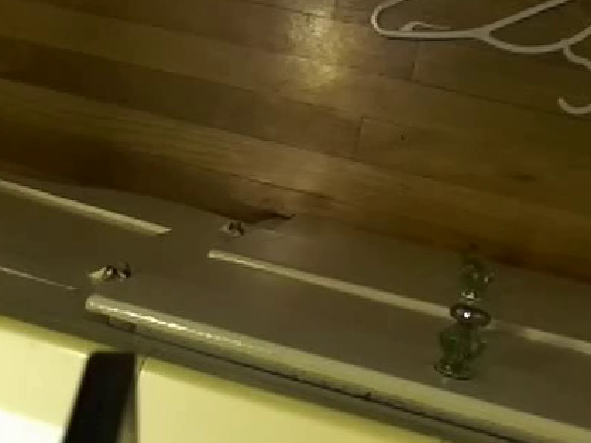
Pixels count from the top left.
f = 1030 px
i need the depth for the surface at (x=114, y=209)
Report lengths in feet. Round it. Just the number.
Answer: 4
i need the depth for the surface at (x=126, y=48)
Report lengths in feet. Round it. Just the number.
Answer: 5
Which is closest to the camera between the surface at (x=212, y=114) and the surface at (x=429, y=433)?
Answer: surface at (x=429, y=433)
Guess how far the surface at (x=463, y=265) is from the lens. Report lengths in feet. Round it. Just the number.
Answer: 4
